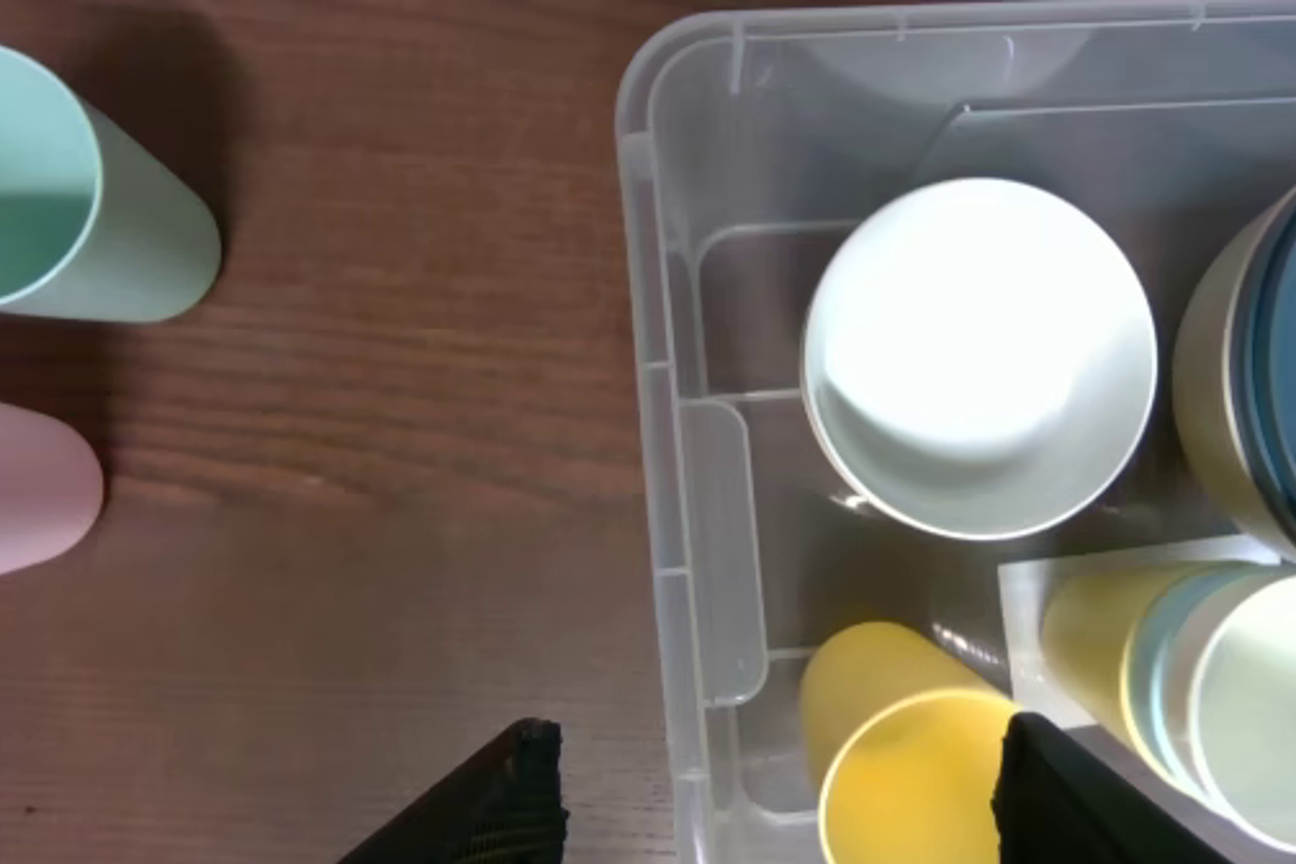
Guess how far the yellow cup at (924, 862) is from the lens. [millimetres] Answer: roughly 234 millimetres
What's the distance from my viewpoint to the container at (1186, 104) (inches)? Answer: roughly 10.4 inches
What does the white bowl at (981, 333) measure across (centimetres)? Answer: roughly 12.1 centimetres
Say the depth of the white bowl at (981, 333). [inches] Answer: roughly 12.7 inches
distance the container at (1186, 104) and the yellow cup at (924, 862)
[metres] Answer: roughly 0.247 metres
